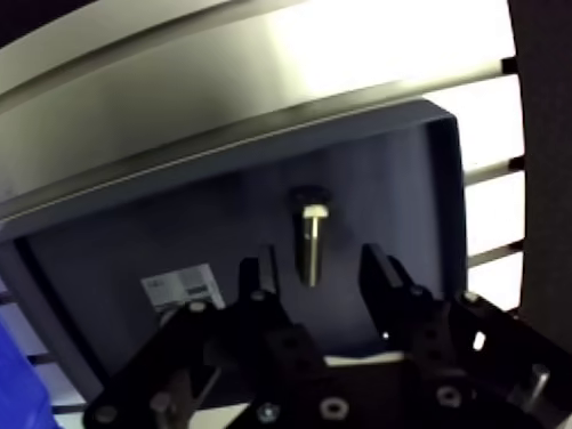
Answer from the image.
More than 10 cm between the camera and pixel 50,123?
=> yep
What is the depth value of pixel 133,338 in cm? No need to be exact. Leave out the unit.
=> 22
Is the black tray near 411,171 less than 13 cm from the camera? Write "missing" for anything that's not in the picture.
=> nope
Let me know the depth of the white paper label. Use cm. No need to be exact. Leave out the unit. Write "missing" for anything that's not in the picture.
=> 21
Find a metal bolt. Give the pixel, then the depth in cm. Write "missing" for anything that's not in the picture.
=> 311,237, 19 cm
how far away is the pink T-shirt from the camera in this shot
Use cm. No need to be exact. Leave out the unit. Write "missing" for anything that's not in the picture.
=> missing
